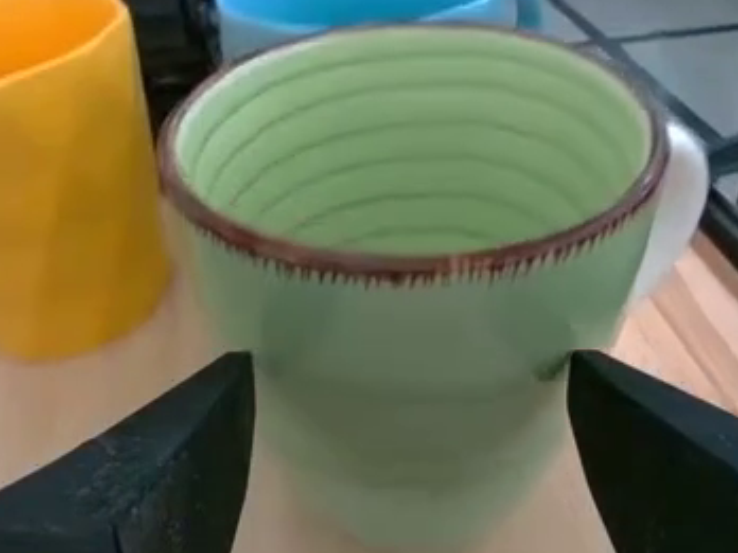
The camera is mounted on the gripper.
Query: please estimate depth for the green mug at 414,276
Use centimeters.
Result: About 9.2 cm.
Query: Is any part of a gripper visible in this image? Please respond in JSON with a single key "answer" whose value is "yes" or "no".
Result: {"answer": "yes"}
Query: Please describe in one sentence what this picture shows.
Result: Two dark gripper fingers are positioned on either side of a light green mug with a brown rim, with a yellow cup-like object to the left and a light blue one behind it on a wooden surface.
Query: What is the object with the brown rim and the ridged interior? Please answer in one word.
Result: Mug
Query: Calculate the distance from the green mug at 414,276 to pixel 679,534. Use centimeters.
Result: 4.4 cm or so.
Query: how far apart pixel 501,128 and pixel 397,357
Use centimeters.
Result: The distance is about 7.0 cm.
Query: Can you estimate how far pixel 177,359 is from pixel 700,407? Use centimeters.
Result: ~17.0 cm
